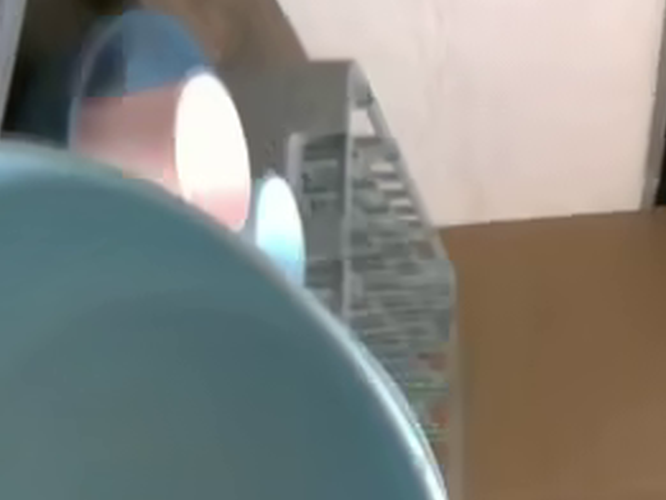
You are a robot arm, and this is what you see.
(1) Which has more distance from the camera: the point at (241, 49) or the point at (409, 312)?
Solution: The point at (409, 312)
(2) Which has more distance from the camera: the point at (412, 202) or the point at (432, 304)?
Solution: The point at (432, 304)
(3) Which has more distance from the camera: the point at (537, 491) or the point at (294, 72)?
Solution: The point at (537, 491)
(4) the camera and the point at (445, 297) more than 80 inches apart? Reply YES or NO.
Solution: NO
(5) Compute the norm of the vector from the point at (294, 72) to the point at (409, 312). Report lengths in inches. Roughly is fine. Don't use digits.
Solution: Fourteen inches
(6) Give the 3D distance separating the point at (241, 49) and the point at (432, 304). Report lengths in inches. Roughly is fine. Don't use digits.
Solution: Sixteen inches
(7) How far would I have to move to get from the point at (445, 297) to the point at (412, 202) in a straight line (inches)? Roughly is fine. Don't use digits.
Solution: Eight inches
